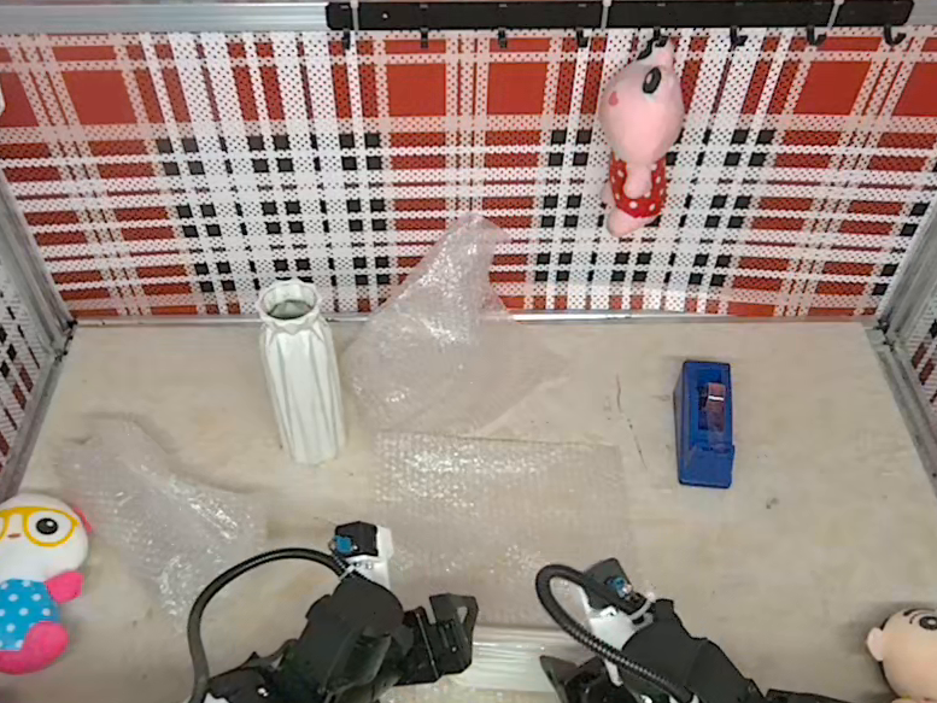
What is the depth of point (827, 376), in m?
1.199
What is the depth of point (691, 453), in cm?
104.2
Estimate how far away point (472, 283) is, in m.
1.184
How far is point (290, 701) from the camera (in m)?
0.647
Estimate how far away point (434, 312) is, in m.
1.187
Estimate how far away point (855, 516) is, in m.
1.041
